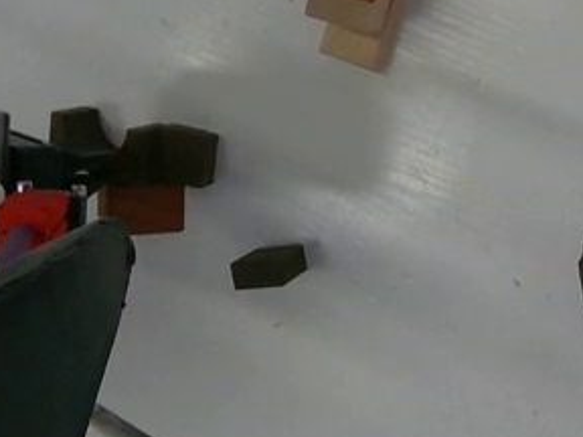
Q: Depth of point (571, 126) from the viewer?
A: about 36.1 centimetres
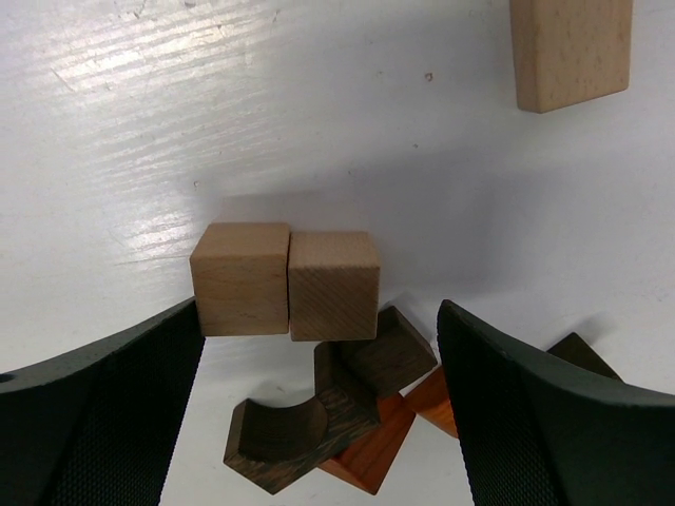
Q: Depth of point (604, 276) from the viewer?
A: about 17.4 centimetres
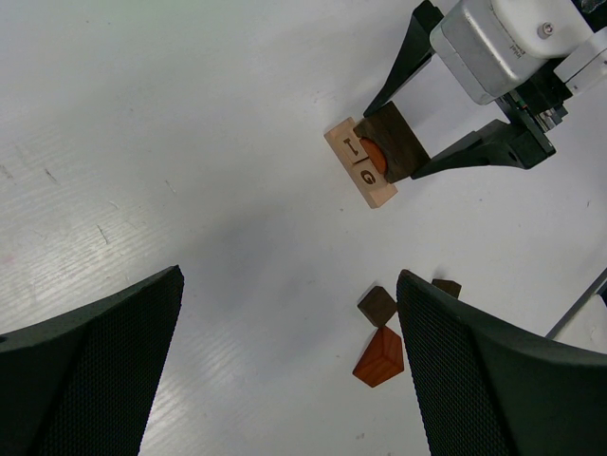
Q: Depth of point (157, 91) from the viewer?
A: about 31.4 centimetres
